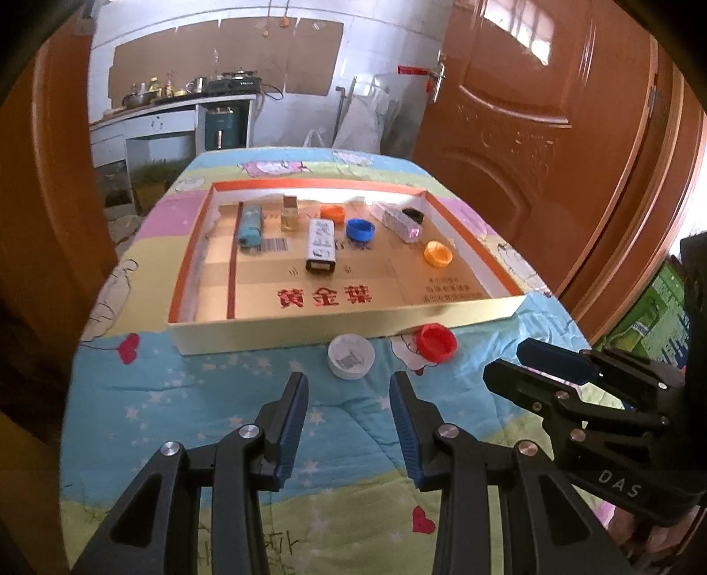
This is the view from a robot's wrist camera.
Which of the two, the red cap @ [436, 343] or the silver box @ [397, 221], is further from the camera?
the silver box
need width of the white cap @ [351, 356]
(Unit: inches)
1.2 inches
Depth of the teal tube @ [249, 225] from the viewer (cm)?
24.1 centimetres
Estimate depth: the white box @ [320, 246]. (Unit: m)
0.234 metres
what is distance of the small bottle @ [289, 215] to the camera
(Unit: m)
0.259 metres
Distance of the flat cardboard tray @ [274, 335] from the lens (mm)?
165 millimetres
